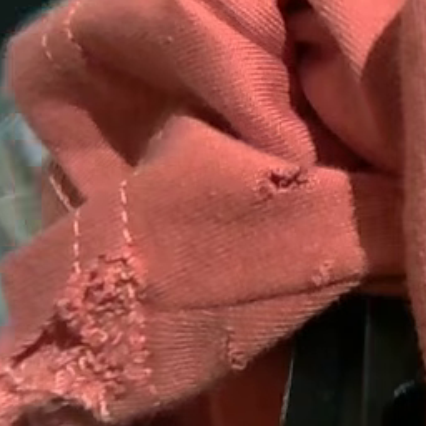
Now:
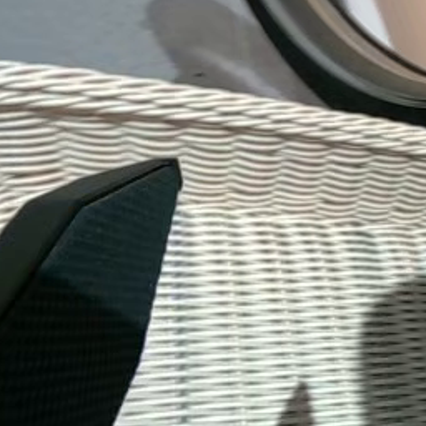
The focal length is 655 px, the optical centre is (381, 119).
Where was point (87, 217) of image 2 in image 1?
on the gripper
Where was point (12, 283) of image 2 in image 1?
on the gripper
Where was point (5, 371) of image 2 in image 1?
on the gripper
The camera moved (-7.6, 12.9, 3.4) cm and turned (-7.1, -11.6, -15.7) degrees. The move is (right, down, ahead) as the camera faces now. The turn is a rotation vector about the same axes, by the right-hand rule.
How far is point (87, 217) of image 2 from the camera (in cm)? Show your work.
Match in image 1: it moves with the camera, so can't triangulate
Estimated depth ≈ 8.4 cm
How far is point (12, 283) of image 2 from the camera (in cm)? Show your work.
Match in image 1: it moves with the camera, so can't triangulate
Estimated depth ≈ 7.1 cm
